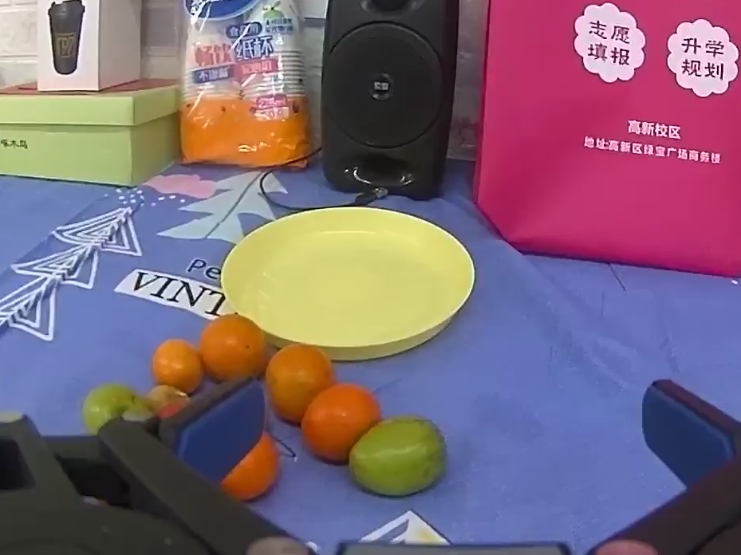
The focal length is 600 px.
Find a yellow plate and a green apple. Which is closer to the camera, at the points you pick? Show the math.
Yellow plate: pixel (348, 282), depth: about 44.1 cm
Green apple: pixel (109, 401), depth: about 25.9 cm
Compare the depths: 25.9 < 44.1
Closer: green apple
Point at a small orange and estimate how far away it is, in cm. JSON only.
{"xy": [340, 415], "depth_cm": 27.6}
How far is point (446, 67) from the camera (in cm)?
53.0
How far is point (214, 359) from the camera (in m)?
0.324
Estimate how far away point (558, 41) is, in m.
0.480
